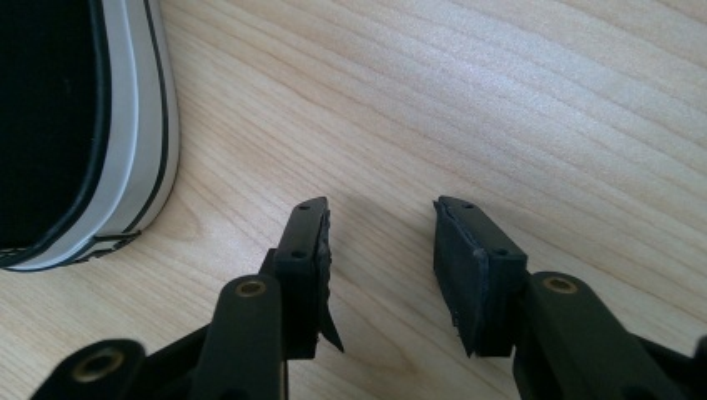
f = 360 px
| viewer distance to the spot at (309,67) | 11.4 centimetres. |
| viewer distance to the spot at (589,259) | 10.6 centimetres. |
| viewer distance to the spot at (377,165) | 11.2 centimetres. |
